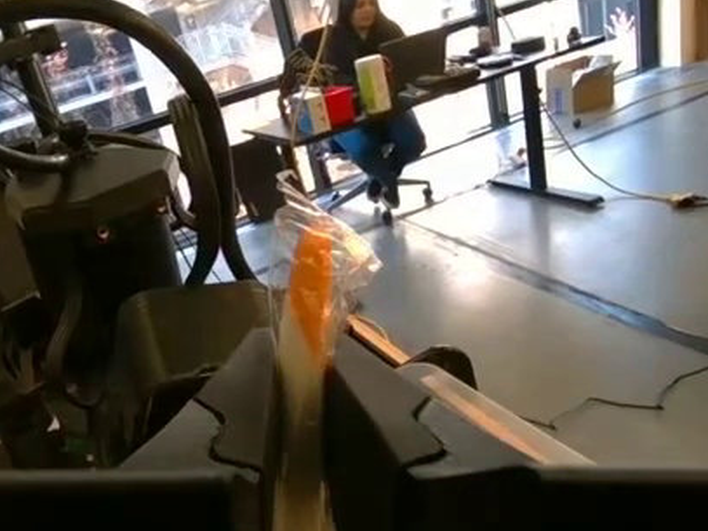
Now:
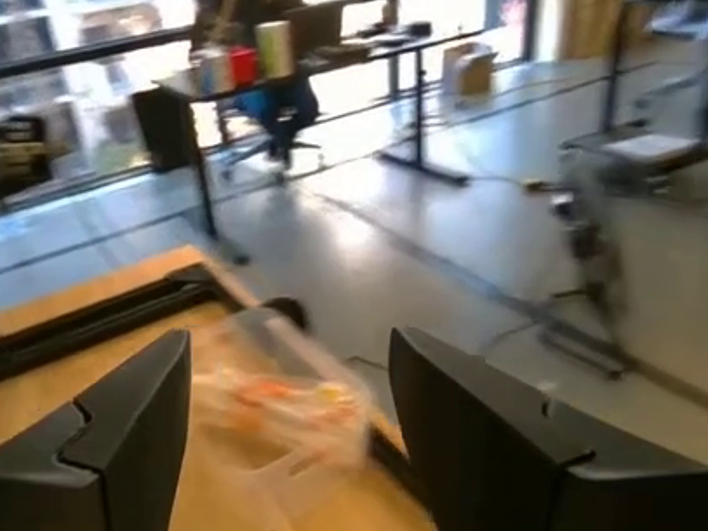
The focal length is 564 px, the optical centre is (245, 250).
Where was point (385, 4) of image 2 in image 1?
[480, 29]
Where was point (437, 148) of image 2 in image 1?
[559, 171]
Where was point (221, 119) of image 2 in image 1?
[319, 162]
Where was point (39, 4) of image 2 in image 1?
[136, 77]
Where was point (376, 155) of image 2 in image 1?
[488, 185]
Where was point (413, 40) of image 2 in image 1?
[521, 59]
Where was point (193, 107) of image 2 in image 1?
[295, 150]
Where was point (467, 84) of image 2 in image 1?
[581, 101]
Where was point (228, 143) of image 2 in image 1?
[328, 187]
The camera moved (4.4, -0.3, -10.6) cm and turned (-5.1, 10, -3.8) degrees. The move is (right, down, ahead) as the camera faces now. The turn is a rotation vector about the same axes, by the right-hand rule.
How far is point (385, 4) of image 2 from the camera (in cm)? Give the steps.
Match in image 1: (480, 29)
Lens distortion: small
Corrected for the turn = (480, 29) rotated by (5.1, -10, 3.8) degrees = (393, -4)
Disparity in x = 393 - 385 = 8 px, too small to triangulate
Depth ≈ 411.9 cm
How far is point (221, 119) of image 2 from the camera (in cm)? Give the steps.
Match in image 1: (319, 162)
Lens distortion: small
Corrected for the turn = (319, 162) rotated by (5.1, -10, 3.8) degrees = (228, 113)
Disparity in x = 228 - 221 = 7 px, too small to triangulate
Depth ≈ 381.9 cm
